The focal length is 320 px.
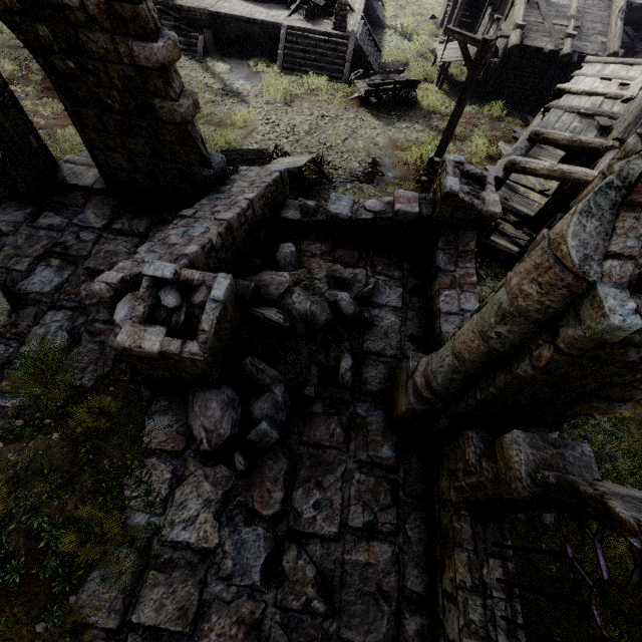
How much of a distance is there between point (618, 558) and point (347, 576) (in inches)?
197

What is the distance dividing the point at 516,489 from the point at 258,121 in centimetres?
1644

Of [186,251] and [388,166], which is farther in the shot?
[388,166]

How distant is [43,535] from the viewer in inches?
182

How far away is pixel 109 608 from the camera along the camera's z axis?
4.46 metres

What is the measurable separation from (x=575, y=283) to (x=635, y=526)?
179 centimetres

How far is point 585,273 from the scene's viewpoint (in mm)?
2596

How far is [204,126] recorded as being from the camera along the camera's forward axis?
45.9 feet

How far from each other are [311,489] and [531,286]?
4.55 m

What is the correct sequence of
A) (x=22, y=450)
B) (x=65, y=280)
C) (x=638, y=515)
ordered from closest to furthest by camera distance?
(x=638, y=515) → (x=22, y=450) → (x=65, y=280)

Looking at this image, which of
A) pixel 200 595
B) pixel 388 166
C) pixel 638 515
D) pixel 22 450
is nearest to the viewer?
pixel 638 515

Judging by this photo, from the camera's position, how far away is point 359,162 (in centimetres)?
1367

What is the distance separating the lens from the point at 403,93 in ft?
54.7

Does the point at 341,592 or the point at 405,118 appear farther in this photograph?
the point at 405,118

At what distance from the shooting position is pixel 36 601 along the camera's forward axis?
14.3 feet

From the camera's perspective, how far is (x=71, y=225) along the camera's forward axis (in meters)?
8.02

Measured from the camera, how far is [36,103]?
567 inches

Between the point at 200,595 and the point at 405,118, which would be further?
the point at 405,118

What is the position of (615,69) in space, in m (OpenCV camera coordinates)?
(12.48, -10.65, 13.61)

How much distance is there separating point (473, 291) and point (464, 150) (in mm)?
11628

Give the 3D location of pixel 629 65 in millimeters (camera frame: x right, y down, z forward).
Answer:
(13378, -11072, 13922)

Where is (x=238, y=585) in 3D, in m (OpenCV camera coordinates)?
(-1.22, 3.89, 4.72)

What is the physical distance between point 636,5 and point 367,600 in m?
27.4
